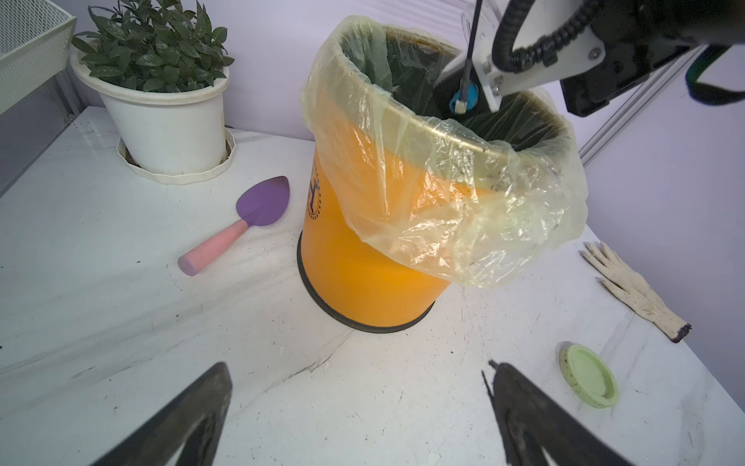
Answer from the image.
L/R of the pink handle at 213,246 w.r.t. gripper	left
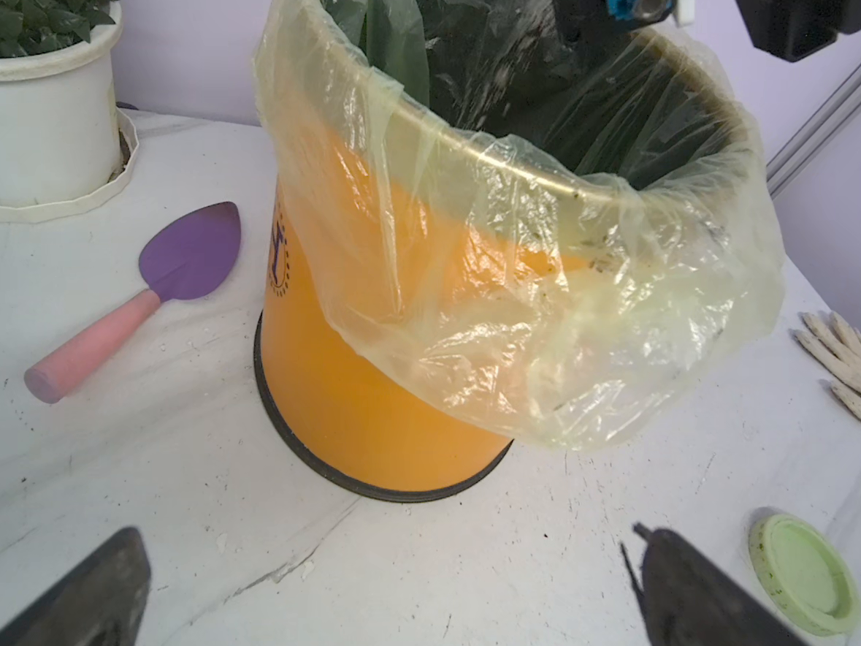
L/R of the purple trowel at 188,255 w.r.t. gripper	left
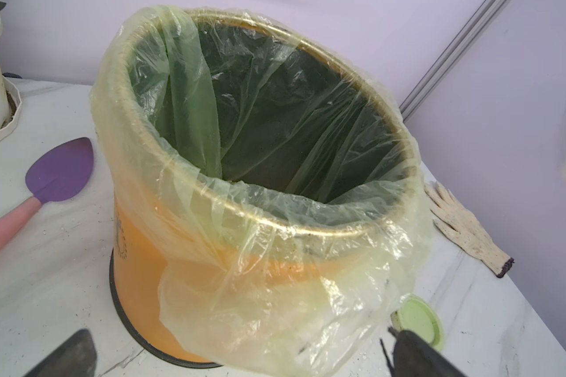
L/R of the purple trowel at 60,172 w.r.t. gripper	left
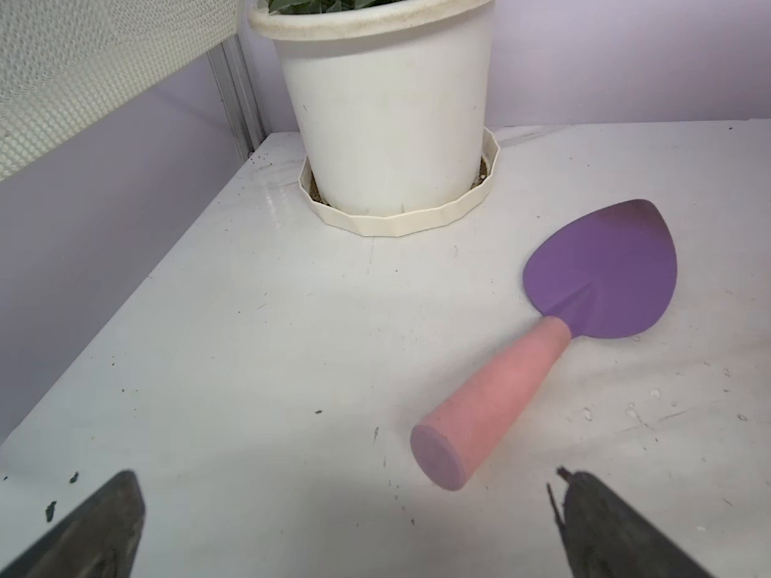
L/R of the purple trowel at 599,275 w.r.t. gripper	right
